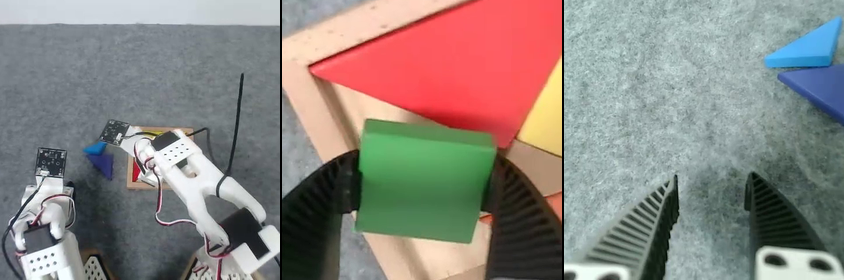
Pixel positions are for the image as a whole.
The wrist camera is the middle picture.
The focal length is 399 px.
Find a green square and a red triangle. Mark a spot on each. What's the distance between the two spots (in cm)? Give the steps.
Green square: pixel (424, 181), depth ≈ 11.6 cm
Red triangle: pixel (468, 58), depth ≈ 12.8 cm
Difference in the image plane ≈ 4.0 cm
Depth difference = 12.8 - 11.6 = 1.2 cm
Total distance = √(difference in the image plane² + depth difference²) = √(4.0² + 1.2²) = 4.2 cm
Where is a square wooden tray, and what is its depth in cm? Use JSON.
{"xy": [293, 66], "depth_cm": 12.7}
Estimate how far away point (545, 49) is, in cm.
12.9
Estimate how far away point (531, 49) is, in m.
0.13
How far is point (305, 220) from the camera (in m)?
0.09
